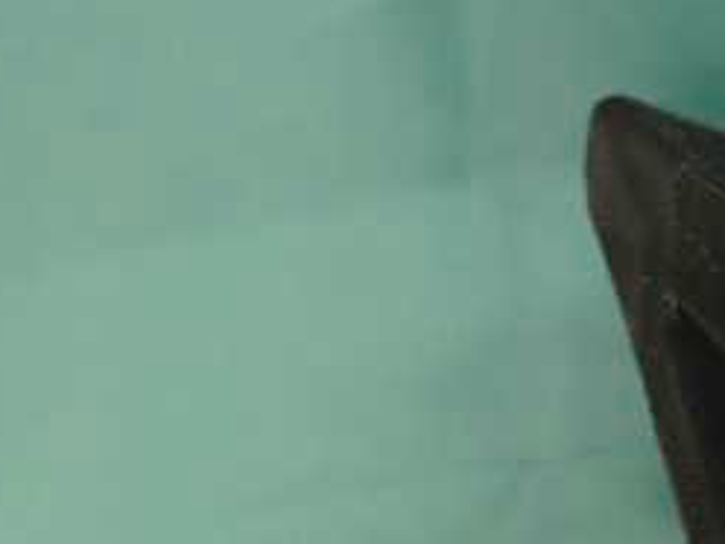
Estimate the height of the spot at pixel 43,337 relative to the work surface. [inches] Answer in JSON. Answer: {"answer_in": 0}
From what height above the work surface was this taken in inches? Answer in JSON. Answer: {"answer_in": 14}
